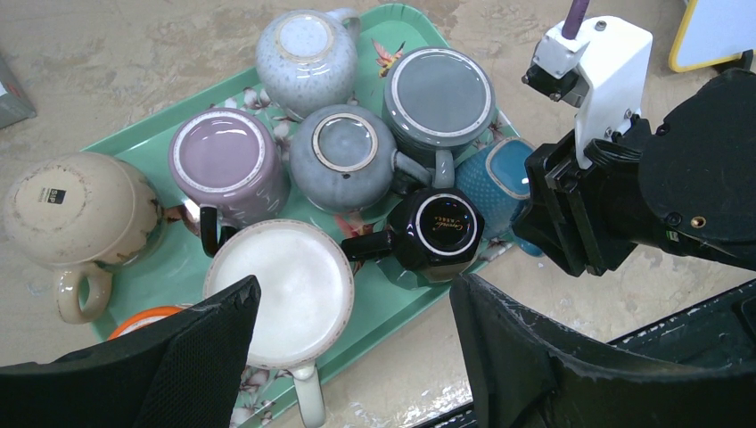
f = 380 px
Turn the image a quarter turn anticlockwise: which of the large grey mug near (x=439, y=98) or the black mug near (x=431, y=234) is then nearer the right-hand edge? the black mug
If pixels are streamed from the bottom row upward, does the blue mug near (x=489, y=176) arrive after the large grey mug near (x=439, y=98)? no
